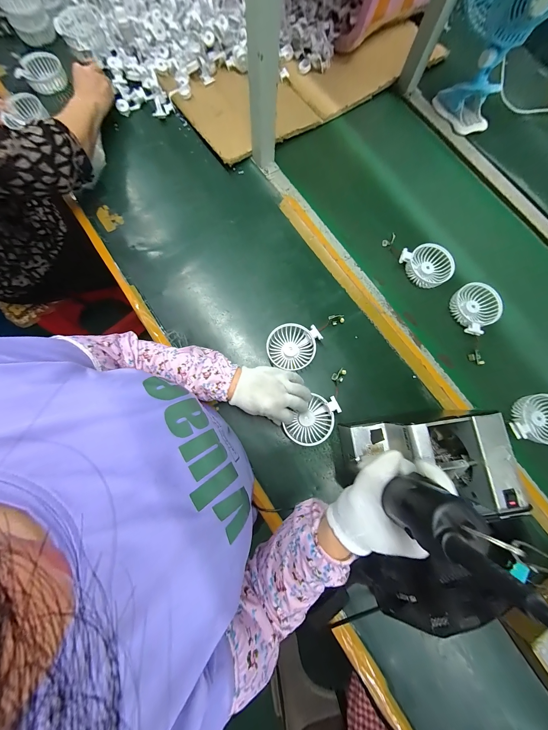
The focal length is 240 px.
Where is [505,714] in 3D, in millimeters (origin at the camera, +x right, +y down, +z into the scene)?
(340, 514, 355)

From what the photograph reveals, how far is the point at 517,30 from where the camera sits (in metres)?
0.44

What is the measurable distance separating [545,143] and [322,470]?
933 millimetres

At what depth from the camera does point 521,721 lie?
0.35 metres

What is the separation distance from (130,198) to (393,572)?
0.86 m

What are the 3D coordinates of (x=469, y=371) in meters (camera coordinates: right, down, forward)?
(0.383, 0.012, 0.475)

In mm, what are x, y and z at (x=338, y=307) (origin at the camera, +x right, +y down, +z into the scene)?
(132, -117, 492)

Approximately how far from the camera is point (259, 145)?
518mm

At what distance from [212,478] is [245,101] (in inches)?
30.75

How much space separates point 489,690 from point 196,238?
91.0cm

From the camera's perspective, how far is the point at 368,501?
0.21 metres

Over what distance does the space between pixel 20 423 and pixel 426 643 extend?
627mm

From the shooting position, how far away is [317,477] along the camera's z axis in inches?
16.84

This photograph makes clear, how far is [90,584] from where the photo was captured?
0.520ft

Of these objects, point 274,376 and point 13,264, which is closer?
point 274,376

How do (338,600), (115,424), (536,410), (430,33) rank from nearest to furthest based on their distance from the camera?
(115,424) < (338,600) < (536,410) < (430,33)

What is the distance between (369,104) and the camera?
59.7 centimetres

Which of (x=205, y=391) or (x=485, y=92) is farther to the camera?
(x=485, y=92)

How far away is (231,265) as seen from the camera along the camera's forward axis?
0.51 metres

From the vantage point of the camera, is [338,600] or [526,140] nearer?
[338,600]

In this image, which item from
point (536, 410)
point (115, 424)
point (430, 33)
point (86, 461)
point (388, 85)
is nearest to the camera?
point (86, 461)

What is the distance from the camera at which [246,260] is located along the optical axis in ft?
1.67

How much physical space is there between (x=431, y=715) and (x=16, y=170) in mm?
1061
